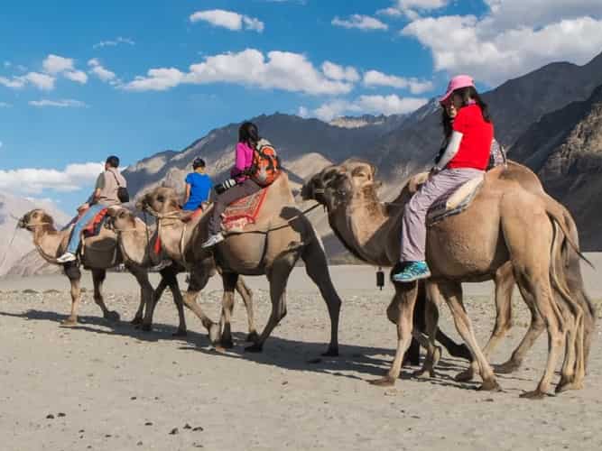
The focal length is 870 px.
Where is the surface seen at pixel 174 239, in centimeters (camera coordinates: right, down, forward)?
(-190, 21, 1304)

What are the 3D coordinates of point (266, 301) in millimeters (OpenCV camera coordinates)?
(-867, 1926, 21953)

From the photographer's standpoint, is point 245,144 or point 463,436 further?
point 245,144

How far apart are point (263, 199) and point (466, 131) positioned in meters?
3.53

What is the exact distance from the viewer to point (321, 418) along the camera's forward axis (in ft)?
24.9

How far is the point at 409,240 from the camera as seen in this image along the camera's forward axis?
8.97 m

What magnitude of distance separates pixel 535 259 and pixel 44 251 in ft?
31.8

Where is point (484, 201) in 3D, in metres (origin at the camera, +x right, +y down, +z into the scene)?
(1.82, -0.24, 8.72)

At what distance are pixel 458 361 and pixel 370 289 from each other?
17.3 m

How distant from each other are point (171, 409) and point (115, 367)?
2621 mm

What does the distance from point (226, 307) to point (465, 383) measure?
154 inches

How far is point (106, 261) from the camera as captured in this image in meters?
14.8

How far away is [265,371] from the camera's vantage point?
1040 cm

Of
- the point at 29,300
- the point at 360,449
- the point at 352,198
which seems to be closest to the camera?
the point at 360,449

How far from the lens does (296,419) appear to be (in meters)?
7.55

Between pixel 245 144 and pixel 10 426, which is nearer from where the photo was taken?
pixel 10 426

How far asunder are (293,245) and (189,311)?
7.75 meters

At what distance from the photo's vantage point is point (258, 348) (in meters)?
12.1

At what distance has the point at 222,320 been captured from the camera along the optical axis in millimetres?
12191

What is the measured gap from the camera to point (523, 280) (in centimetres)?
860

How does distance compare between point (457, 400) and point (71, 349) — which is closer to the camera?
point (457, 400)

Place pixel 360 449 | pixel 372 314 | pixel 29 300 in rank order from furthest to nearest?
pixel 29 300 → pixel 372 314 → pixel 360 449

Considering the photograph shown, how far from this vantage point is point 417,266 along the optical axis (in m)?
8.90
